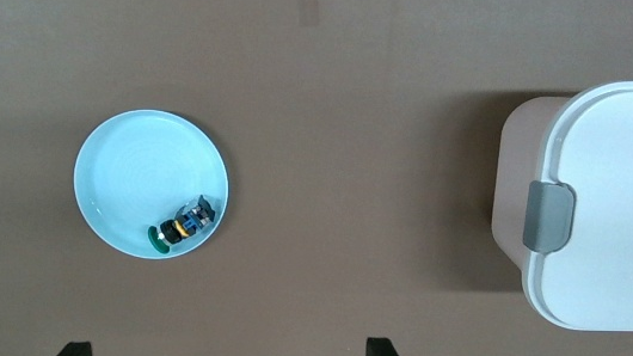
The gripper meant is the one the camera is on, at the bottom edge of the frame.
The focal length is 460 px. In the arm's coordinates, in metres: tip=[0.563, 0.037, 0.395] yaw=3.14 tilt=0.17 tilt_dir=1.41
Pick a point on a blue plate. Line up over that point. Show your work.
Blue plate: pixel (147, 161)
Spot straight below the gripper: (261, 141)
Offset right in the image: about -0.139 m
Offset up in the image: about -0.022 m
Image right, in the arm's axes = (cos(yaw), sin(yaw)) = (cos(3.14), sin(3.14)) = (-1.000, 0.002)
Image up, in the arm's axes = (-sin(yaw), cos(yaw)) = (-0.002, -1.000)
Move = offset right * image right + offset up * image up = -0.139 * (-1.000, 0.002) + (-0.022) * (-0.002, -1.000) = (0.139, 0.022) m
New position = tip + move = (0.563, 0.037) + (0.139, 0.022) = (0.702, 0.059) m
Distance to move = sqrt(0.139^2 + 0.022^2) = 0.141 m
Lined up to begin with (within 0.02 m)? 0.141 >= 0.02, so no
